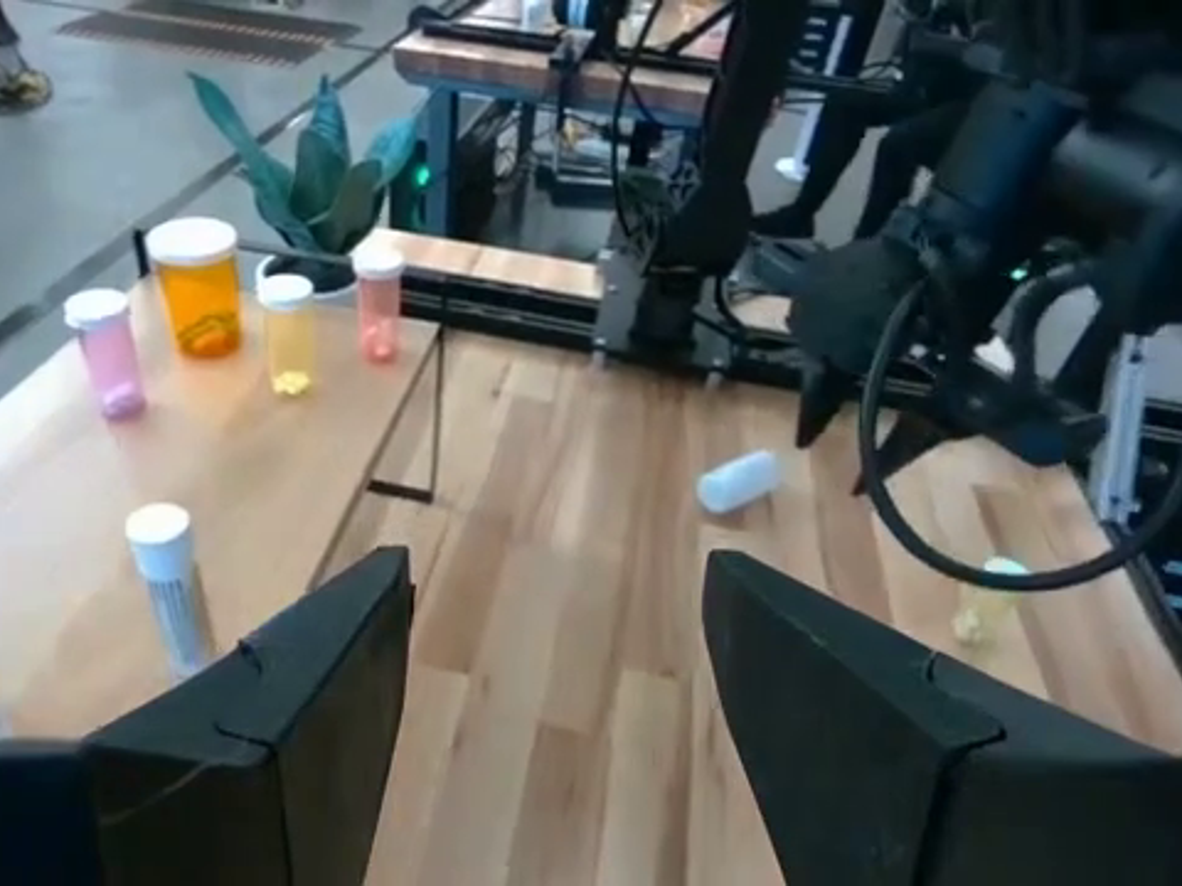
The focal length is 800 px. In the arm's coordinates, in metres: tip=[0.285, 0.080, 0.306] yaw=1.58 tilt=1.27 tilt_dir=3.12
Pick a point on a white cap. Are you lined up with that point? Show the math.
White cap: at (185, 242)
Going straight down, the gripper lands: below the picture
Gap right in the picture ≈ -0.171 m
Gap up in the picture ≈ 0.330 m
Picture right, in the arm's axes = (cos(yaw), sin(yaw)) = (cos(1.58), sin(1.58)) = (-0.009, 1.000)
Picture up, in the arm's axes = (-sin(yaw), cos(yaw)) = (-1.000, -0.009)
Move = gap right · picture right + gap up · picture up = -0.171 · (-0.009, 1.000) + 0.330 · (-1.000, -0.009) = (-0.328, -0.174) m
New position = tip + move = (0.285, 0.080) + (-0.328, -0.174) = (-0.043, -0.094) m
Length of the move = √((-0.328)² + (-0.174)²) = 0.371 m
Lined up (within 0.02 m)? 0.371 ≥ 0.02, so no
